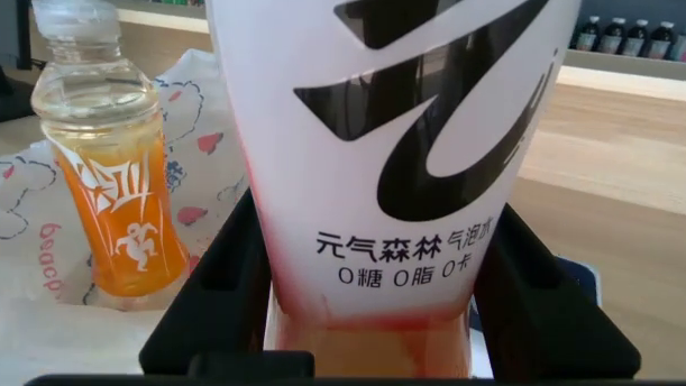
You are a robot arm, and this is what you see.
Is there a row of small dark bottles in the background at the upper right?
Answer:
Yes, there is.
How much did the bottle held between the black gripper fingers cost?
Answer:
Can't tell from the photo.
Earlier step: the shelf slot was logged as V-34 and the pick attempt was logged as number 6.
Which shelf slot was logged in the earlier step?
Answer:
Slot V-34.
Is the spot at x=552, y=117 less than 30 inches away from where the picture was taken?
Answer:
yes
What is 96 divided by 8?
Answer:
96 divided by 8 is 12.
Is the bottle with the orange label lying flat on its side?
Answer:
No, the bottle with the orange label is standing upright.
